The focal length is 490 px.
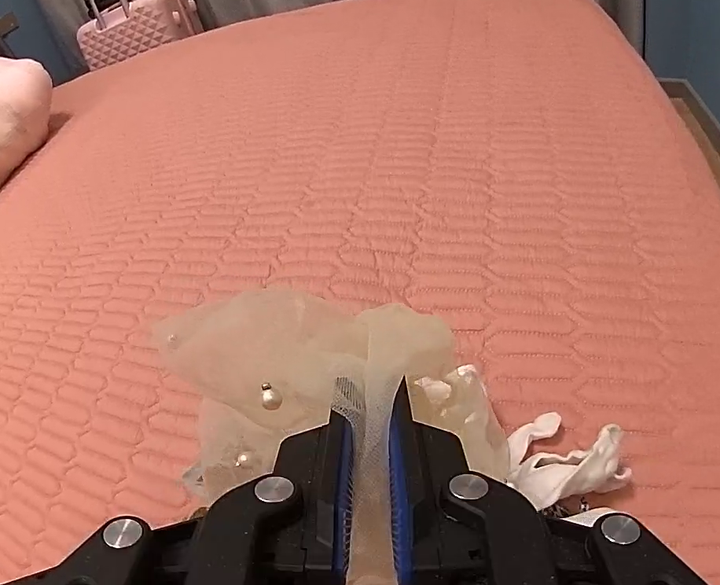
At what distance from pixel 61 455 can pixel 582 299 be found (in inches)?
17.48

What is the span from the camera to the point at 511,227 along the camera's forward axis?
404mm

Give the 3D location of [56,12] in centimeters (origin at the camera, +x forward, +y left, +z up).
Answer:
(157.1, 135.1, 121.7)

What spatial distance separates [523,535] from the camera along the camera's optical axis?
68 mm

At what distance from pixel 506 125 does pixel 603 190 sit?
0.156 m

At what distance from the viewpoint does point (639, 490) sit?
236mm

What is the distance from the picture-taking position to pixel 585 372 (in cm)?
29.8

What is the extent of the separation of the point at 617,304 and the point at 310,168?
35.9cm

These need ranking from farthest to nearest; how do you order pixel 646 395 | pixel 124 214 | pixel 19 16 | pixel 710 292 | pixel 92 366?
pixel 19 16 → pixel 124 214 → pixel 92 366 → pixel 710 292 → pixel 646 395

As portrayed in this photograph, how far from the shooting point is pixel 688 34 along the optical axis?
117.5 cm

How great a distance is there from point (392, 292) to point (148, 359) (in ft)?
0.725

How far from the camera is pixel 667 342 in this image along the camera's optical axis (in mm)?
293

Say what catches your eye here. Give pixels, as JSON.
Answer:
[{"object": "cream pearl-studded tulle", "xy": [289, 355]}]

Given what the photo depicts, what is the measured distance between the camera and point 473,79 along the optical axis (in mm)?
612

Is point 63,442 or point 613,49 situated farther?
point 613,49

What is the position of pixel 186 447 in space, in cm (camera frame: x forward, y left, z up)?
(33.2, 12.8, -11.4)

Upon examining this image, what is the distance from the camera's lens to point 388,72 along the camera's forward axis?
681 millimetres

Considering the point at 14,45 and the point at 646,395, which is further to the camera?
the point at 14,45
